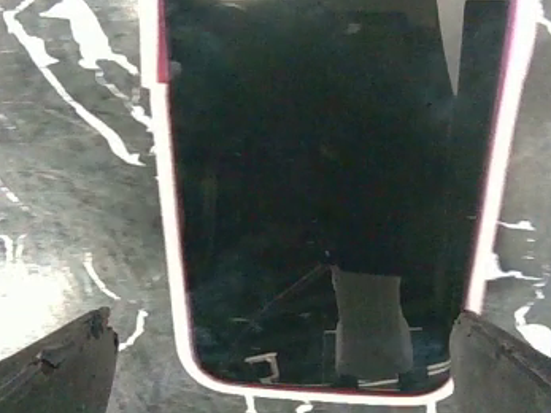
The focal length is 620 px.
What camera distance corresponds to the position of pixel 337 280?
0.152m

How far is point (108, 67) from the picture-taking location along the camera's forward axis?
0.474 ft

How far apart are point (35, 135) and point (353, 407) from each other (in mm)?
115

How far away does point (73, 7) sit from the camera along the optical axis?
0.139 metres

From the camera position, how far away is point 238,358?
0.533ft

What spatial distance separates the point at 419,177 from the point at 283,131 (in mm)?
33

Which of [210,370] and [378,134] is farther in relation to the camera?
[210,370]

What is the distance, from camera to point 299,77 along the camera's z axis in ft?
0.441

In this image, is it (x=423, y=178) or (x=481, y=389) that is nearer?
(x=481, y=389)

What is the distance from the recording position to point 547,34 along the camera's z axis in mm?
132

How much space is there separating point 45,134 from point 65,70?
1.7 centimetres

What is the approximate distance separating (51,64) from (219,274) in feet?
0.205

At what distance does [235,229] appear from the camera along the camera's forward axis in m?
0.148

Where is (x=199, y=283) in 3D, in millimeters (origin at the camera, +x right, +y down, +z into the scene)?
(-19, 19, 154)

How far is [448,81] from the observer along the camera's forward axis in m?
0.134

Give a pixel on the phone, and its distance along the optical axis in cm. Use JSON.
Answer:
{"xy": [334, 123], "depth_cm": 13.8}

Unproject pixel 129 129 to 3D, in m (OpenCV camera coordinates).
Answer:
(-0.035, -0.018, 0.150)

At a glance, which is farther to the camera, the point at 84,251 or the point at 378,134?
the point at 84,251
